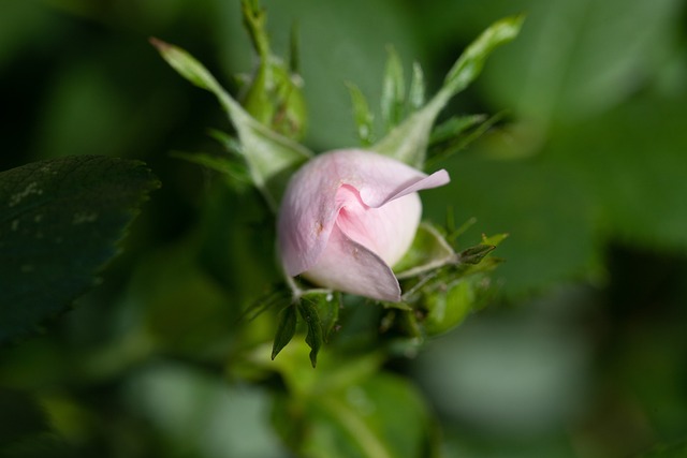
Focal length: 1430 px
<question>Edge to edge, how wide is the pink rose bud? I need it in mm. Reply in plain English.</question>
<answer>Maybe 19 millimetres.</answer>
